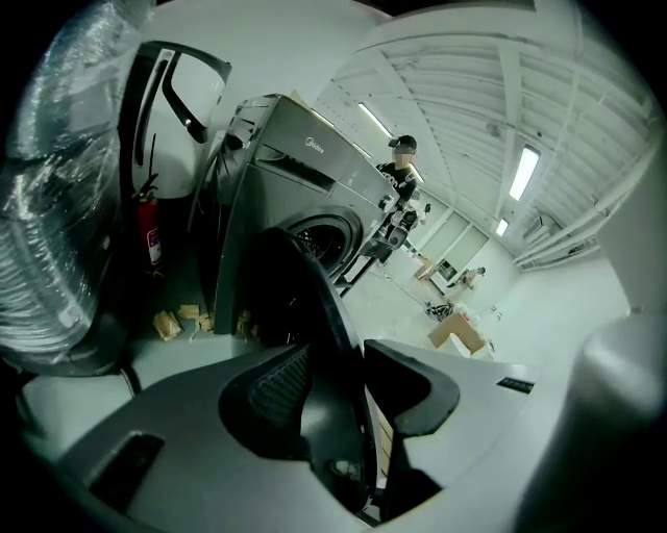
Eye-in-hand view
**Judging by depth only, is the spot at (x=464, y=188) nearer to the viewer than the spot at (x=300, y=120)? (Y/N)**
N

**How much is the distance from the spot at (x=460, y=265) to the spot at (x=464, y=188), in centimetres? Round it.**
Straight line: 239cm.

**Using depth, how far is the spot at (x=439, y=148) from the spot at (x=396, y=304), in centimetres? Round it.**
Somewhere around 334cm.

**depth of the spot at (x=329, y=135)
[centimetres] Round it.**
I'd estimate 26cm.

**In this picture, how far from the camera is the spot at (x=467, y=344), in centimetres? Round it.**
168cm.

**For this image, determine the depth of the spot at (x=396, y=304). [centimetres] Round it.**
237cm.

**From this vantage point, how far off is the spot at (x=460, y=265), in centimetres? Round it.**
Maybe 426cm.

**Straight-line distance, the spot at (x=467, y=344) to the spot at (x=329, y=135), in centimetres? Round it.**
I get 271cm.

